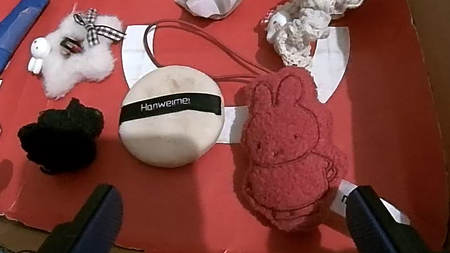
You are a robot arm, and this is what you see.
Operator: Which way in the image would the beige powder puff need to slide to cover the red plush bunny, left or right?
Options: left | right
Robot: right
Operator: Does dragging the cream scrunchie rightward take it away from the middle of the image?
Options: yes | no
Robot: yes
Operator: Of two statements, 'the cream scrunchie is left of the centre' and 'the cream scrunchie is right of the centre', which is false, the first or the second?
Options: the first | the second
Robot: the first
